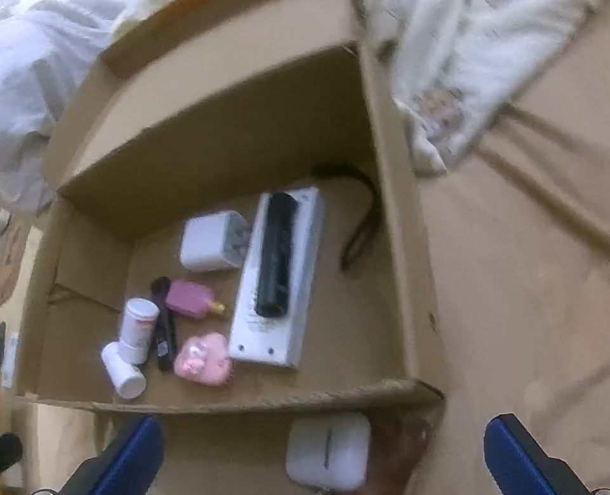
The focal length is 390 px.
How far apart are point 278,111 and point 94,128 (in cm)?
21.1

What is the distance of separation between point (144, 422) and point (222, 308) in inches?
7.26

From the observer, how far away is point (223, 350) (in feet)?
0.828

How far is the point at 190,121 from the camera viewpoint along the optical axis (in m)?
0.247

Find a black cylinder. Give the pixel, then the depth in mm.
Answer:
(274, 254), 237 mm

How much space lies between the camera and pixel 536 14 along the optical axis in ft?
0.780

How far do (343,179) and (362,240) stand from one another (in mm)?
56

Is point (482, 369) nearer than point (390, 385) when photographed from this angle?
No

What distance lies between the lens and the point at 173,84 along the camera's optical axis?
28.1 centimetres

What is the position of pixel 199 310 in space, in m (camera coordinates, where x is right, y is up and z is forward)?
(-0.078, -0.045, 0.279)

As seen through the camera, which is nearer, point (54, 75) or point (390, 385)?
point (390, 385)

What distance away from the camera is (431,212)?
247 mm

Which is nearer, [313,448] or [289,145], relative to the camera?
[313,448]

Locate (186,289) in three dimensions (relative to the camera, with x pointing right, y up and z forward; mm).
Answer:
(-92, -31, 292)

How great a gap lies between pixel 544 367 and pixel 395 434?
8.9cm

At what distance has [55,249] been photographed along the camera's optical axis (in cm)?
28.6

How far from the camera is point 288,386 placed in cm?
23.3

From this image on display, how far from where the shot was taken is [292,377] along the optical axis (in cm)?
23.5
